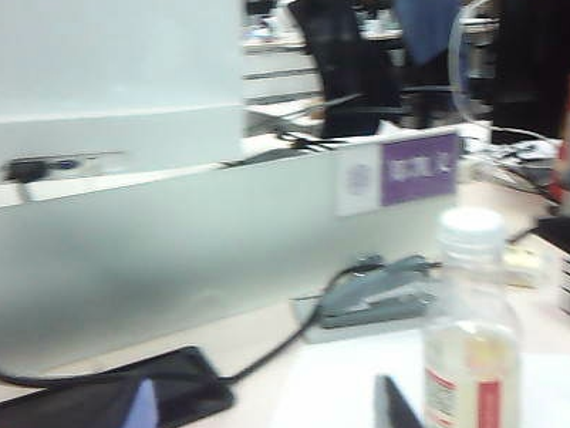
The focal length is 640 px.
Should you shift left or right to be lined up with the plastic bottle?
Right.
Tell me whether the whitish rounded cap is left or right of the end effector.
Right.
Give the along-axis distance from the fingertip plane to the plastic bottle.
About 22.2 cm.
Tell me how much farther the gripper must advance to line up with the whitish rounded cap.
About 25.5 cm.
